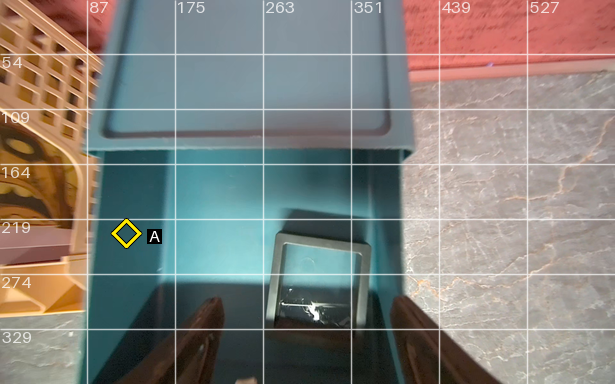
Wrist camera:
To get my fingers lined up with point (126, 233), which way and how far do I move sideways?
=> left by 123 millimetres
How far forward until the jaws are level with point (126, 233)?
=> around 57 millimetres
